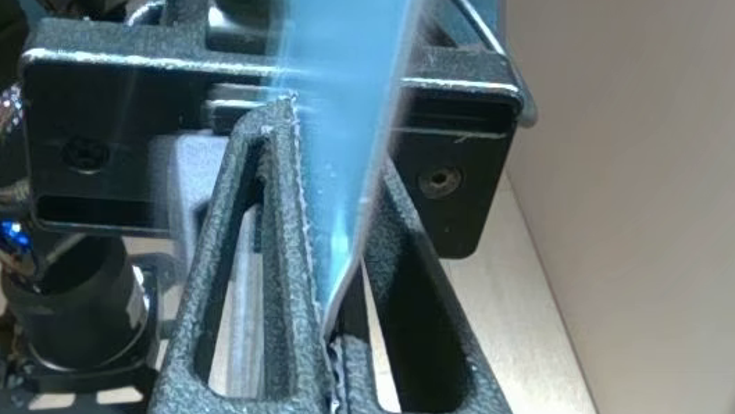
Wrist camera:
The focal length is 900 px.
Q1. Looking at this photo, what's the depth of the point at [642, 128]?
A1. 31.2 inches.

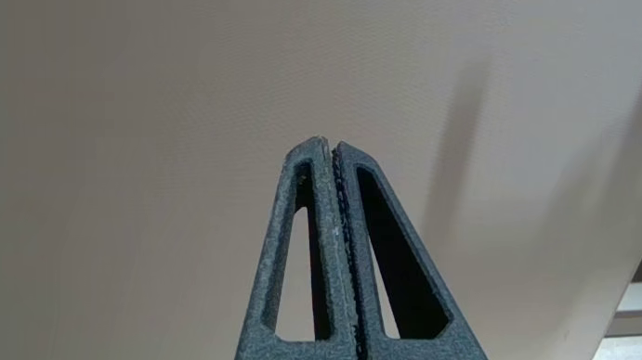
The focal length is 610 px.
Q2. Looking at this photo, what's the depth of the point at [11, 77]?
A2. 17.2 inches.

